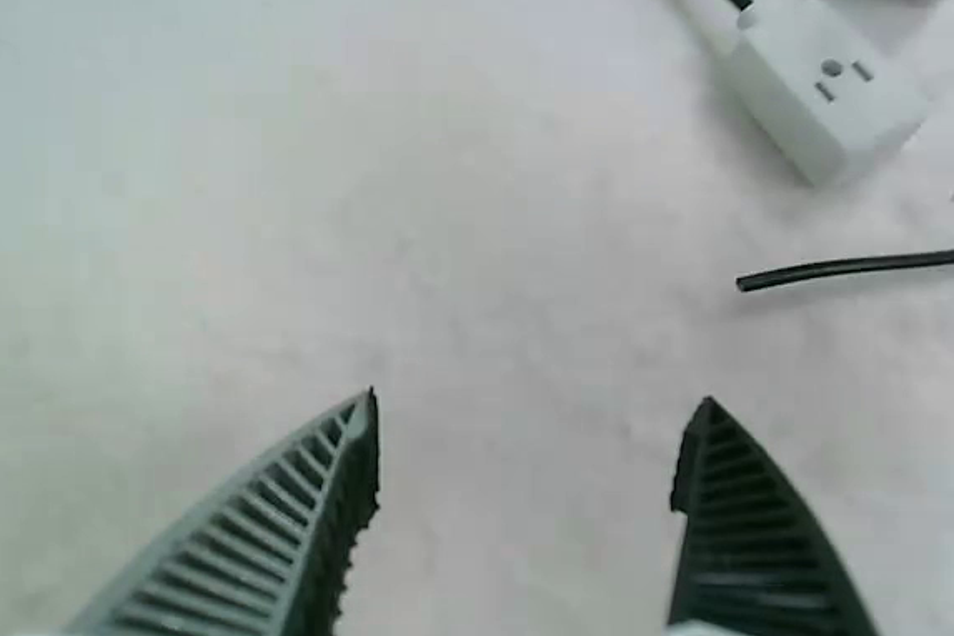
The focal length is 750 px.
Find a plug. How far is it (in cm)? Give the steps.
Location: (838, 107)
Edge pixels: (751, 7), (882, 155)
Size in the image = √((882 − 751)² + (155 − 7)²) = 198 px
Real size ≈ 5.7 cm
Distance from the camera = focal length × real size ÷ size in the image = 750 × 5.7 ÷ 198 = 21.6 cm
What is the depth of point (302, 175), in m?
0.24
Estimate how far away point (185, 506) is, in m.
0.21
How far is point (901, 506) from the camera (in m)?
0.18
